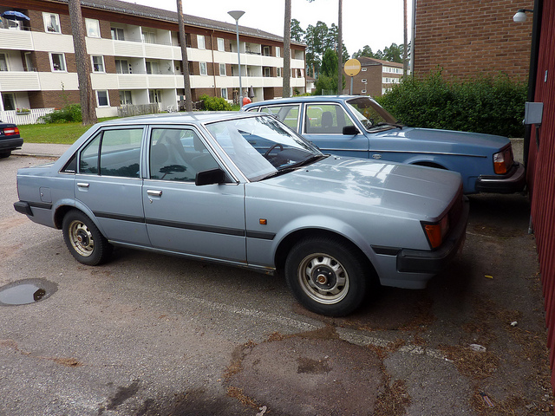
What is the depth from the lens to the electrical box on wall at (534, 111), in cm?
566.8
